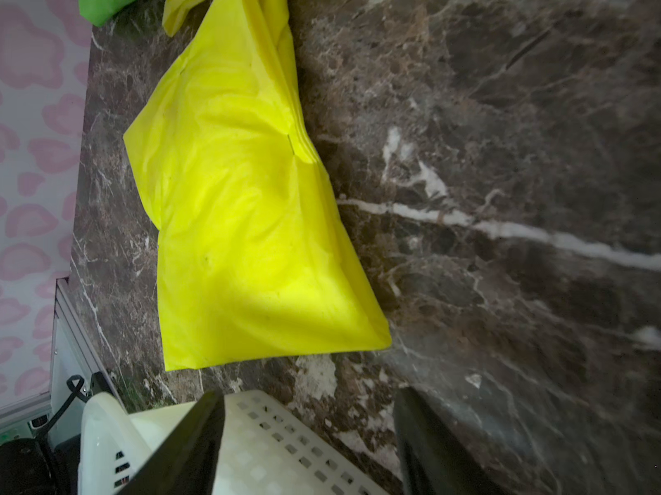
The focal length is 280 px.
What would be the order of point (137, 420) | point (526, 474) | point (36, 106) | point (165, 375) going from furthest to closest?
point (36, 106)
point (165, 375)
point (137, 420)
point (526, 474)

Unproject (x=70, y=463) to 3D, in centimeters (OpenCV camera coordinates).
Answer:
(-30.8, 23.8, 29.9)

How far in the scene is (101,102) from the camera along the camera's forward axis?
33.7cm

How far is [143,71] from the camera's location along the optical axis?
0.280 meters

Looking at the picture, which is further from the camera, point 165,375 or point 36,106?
point 36,106

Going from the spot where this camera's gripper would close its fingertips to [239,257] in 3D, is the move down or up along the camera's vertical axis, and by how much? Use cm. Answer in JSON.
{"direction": "up", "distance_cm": 4.5}

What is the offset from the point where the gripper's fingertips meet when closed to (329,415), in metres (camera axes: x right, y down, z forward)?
(0.007, 0.055, 0.092)

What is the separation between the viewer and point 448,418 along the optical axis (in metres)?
0.150

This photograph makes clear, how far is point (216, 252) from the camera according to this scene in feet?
0.573

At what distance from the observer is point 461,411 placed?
0.146m

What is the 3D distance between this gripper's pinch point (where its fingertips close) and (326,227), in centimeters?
7.7

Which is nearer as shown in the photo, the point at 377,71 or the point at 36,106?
the point at 377,71

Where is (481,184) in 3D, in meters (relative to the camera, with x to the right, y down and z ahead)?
(0.069, -0.027, 0.136)

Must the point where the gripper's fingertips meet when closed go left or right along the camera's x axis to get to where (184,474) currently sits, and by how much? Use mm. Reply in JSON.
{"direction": "left", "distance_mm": 27}

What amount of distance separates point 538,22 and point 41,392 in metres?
0.929

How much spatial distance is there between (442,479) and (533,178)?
11.4cm

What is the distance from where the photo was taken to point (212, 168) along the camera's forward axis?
0.561ft

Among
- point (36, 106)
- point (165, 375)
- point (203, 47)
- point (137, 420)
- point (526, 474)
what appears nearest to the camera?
point (526, 474)

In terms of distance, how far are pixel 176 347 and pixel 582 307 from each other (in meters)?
0.254

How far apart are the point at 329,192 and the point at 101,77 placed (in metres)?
0.388

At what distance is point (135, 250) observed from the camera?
31.4cm

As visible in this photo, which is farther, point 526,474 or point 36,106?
point 36,106

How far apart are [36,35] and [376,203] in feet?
1.685

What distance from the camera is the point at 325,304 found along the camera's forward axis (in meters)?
0.143

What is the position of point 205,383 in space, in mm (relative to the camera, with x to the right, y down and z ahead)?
(-121, 123, 258)

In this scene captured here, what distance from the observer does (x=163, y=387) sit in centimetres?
30.2

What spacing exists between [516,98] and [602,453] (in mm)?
140
